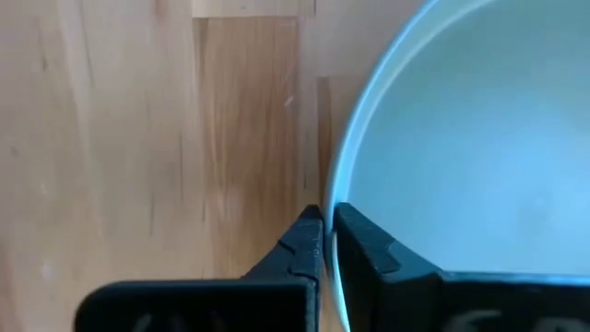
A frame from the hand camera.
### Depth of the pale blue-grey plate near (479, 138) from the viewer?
around 0.120 metres

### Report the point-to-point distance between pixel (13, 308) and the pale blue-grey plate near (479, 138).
around 0.200 metres

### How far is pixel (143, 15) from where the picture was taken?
around 0.104 metres

